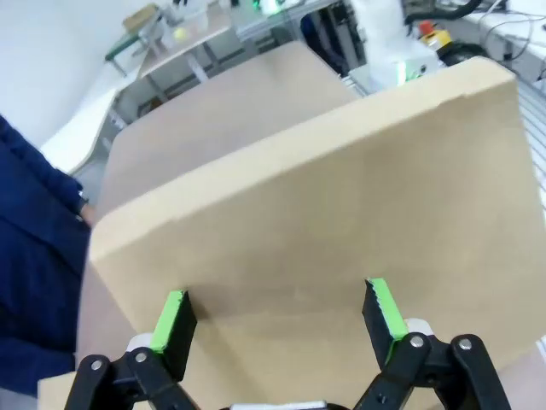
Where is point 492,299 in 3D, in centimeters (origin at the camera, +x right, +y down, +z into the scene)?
(13.1, 5.4, 14.7)

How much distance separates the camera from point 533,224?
133 millimetres

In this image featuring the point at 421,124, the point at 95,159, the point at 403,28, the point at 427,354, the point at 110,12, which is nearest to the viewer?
the point at 427,354

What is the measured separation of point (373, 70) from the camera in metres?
0.696

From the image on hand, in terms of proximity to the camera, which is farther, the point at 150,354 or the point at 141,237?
the point at 141,237

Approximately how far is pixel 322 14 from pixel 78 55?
7.507 feet

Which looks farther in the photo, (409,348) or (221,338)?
(221,338)

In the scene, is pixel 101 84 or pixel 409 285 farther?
pixel 101 84

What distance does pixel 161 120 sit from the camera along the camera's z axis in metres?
0.742

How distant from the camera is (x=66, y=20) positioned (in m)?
2.129

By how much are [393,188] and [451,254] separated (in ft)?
0.167

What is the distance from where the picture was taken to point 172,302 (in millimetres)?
131

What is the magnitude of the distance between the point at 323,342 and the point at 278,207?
75mm

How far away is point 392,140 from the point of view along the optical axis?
122 mm

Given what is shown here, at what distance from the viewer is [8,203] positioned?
400mm

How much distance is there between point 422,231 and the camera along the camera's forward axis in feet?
0.441

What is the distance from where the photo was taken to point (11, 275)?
366 millimetres

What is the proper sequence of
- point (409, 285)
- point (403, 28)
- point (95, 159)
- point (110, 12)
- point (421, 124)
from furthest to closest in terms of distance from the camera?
point (110, 12) → point (95, 159) → point (403, 28) → point (409, 285) → point (421, 124)

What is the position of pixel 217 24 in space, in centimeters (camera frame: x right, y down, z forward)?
(-31.0, -104.2, 151.1)

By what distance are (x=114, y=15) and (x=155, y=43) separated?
4.632 ft

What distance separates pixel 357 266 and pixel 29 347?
0.535 m

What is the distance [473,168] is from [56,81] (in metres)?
2.980

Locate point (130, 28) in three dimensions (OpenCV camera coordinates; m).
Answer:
(-0.973, -1.231, 1.698)
